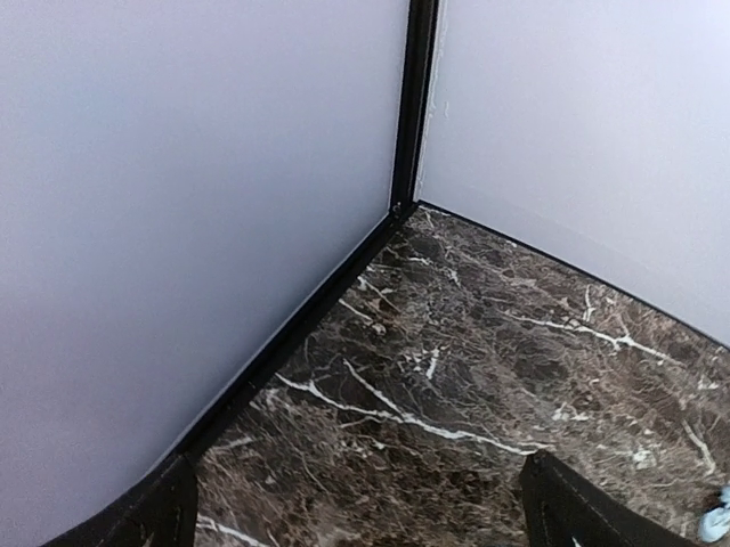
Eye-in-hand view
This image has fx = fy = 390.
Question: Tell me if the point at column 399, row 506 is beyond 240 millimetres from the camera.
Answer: Yep

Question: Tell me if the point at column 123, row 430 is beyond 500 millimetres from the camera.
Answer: Nope

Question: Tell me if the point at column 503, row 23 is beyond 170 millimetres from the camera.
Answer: Yep

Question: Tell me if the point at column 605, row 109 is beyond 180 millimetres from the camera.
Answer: Yep

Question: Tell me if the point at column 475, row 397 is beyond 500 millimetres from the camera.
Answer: Nope

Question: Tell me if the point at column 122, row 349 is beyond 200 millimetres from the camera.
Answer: Yep

